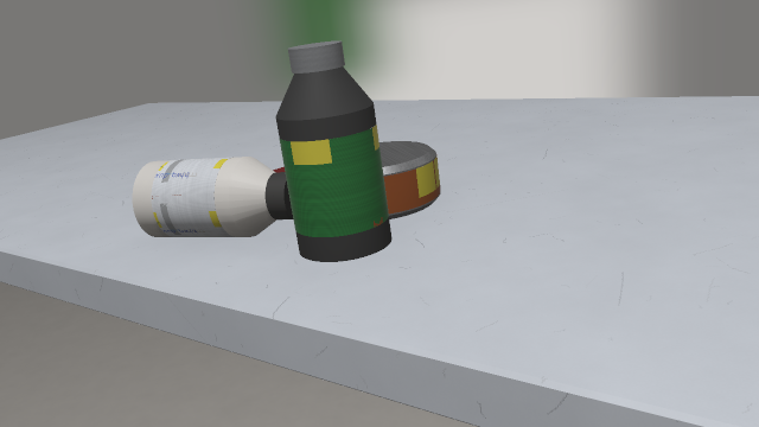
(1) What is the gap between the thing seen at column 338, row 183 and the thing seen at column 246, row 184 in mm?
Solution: 9 millimetres
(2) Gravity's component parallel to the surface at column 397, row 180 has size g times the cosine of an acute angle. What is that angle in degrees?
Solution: 0 degrees
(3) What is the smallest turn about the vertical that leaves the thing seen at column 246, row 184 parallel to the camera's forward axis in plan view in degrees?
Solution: 68 degrees
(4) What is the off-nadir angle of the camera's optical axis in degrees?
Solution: 73 degrees
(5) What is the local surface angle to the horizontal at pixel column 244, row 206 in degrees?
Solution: 90 degrees
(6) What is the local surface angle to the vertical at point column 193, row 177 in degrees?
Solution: 48 degrees
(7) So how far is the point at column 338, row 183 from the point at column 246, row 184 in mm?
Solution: 79 millimetres
